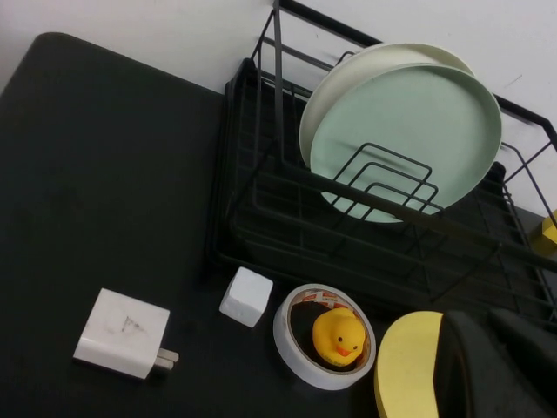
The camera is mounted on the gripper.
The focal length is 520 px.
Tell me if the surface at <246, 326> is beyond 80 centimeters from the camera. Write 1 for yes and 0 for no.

0

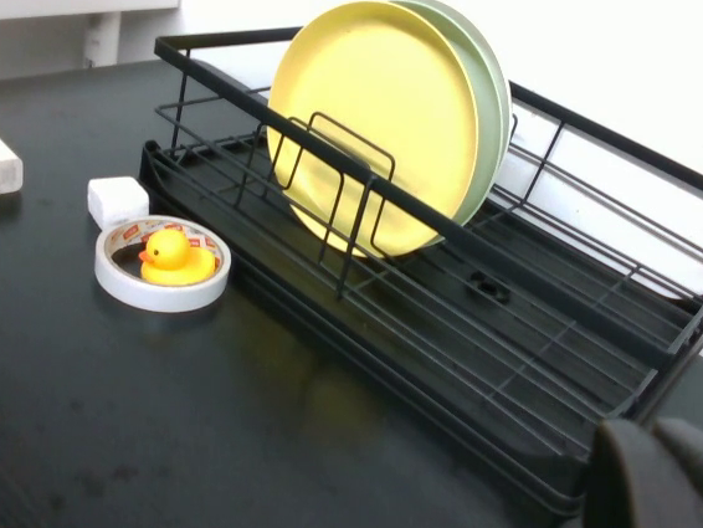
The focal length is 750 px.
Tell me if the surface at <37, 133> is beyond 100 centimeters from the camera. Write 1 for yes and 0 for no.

0

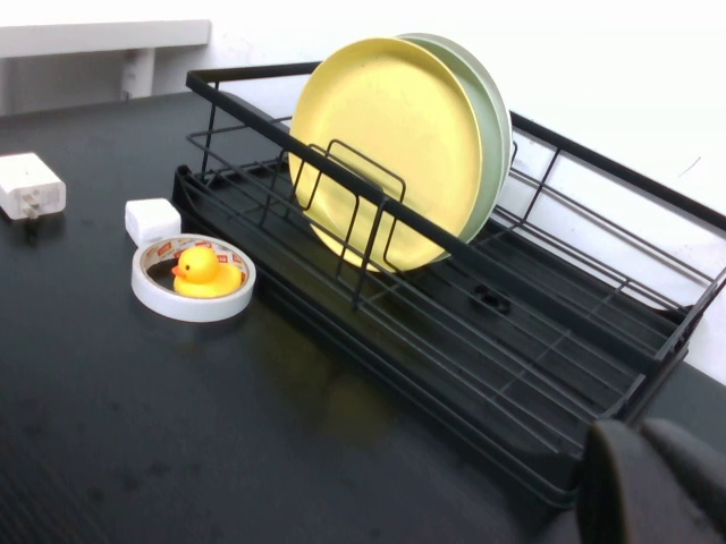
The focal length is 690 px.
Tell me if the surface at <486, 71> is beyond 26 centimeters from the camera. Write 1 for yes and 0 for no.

1

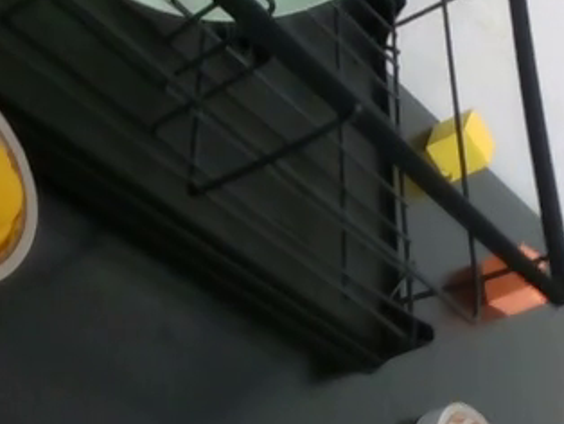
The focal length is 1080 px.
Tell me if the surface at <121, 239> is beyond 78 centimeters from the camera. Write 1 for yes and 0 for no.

0

